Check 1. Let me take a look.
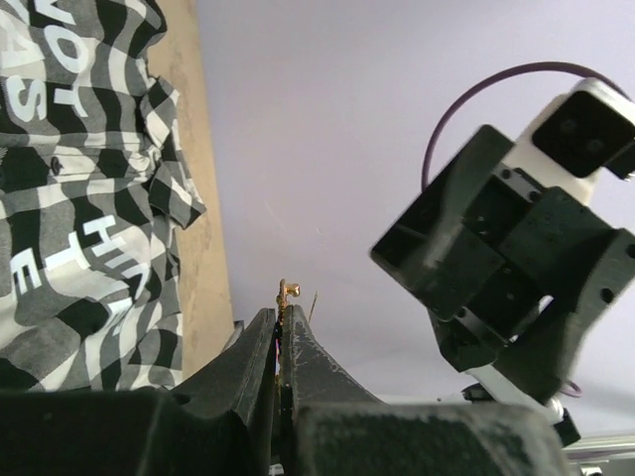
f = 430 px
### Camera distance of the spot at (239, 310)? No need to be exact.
32 in

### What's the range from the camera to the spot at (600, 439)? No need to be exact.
32 in

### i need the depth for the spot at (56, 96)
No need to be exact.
12 in

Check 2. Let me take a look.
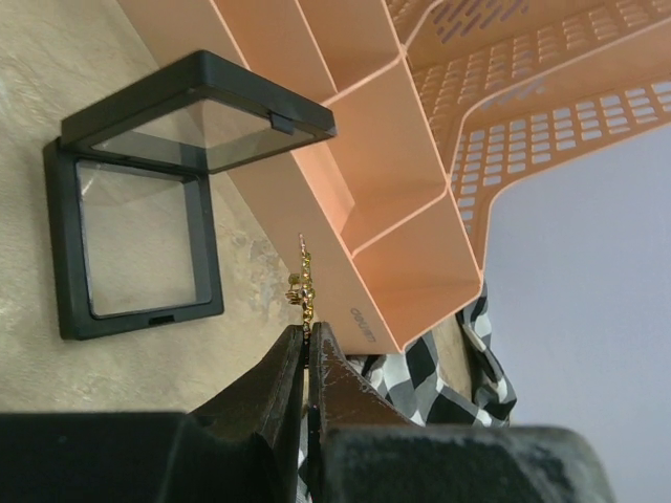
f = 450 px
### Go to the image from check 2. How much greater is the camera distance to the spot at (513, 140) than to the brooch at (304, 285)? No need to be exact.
12 in

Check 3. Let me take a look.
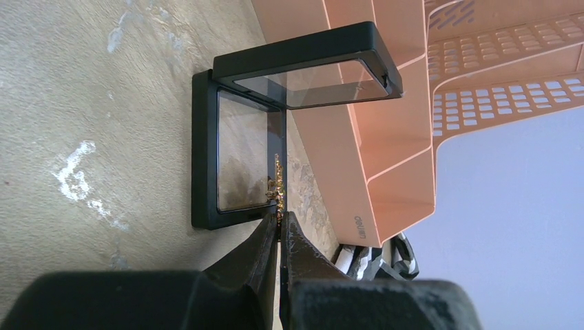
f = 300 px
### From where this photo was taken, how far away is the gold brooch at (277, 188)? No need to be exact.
6 in

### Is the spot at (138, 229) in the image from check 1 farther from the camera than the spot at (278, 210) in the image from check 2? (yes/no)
yes

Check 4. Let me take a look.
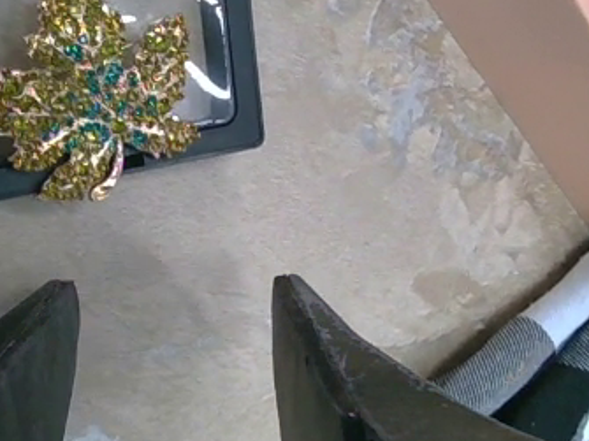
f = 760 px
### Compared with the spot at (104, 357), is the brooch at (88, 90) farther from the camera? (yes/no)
no

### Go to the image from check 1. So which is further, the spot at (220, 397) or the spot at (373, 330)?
the spot at (373, 330)

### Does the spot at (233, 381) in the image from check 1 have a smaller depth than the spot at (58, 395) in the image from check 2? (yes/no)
yes

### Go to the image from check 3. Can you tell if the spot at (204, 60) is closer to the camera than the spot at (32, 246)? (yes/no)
no

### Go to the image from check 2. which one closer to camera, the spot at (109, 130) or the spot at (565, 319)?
the spot at (109, 130)

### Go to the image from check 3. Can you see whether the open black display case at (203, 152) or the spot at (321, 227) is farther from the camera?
the spot at (321, 227)

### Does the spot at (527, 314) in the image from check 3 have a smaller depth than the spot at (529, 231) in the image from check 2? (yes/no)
no

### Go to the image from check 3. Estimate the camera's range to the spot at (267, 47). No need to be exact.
4 in

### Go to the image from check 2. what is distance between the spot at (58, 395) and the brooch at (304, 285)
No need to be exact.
4 in

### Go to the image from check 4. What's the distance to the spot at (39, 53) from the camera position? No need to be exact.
5 in

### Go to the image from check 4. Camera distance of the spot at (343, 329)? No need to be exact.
5 in

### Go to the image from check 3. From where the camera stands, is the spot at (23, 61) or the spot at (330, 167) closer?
the spot at (23, 61)

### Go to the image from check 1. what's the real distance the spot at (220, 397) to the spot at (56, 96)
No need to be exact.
12 in

